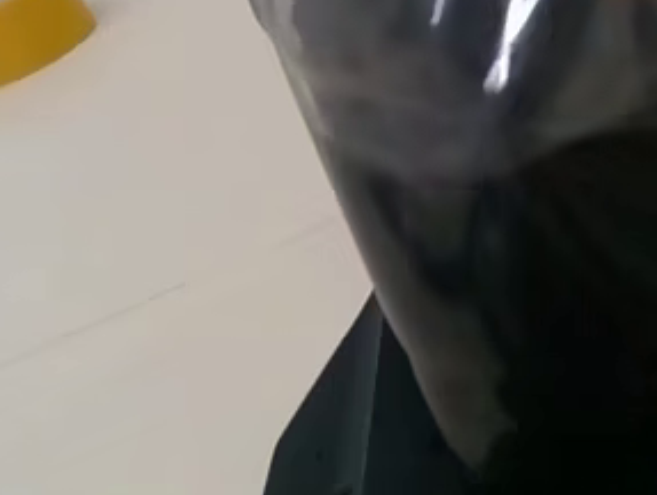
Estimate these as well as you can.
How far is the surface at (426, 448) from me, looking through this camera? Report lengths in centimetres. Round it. 7 centimetres.
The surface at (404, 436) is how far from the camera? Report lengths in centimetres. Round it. 7 centimetres.
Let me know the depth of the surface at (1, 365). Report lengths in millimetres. 290 millimetres.
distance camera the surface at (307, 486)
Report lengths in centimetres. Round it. 7 centimetres.
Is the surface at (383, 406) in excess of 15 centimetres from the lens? Nope.
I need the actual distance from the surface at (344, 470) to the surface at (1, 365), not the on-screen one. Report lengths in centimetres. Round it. 25 centimetres.
